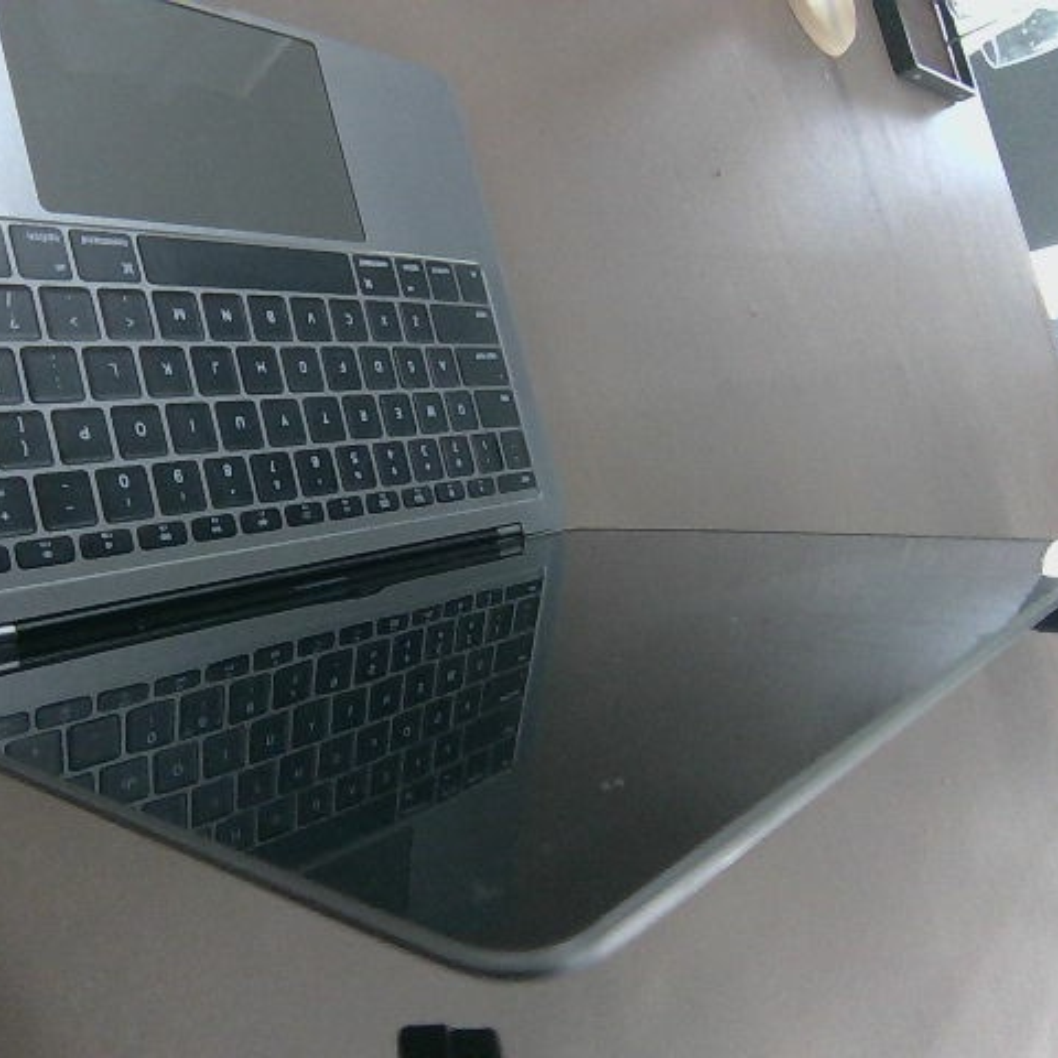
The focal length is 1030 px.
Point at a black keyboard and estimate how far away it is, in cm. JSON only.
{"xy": [56, 395], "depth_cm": 29.8}
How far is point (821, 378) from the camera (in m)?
0.70
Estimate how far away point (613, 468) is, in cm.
50.5
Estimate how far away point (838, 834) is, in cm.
57.7
